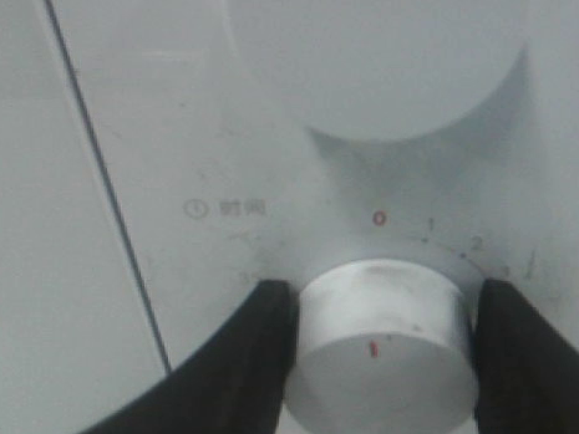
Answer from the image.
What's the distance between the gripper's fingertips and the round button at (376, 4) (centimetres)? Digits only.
7
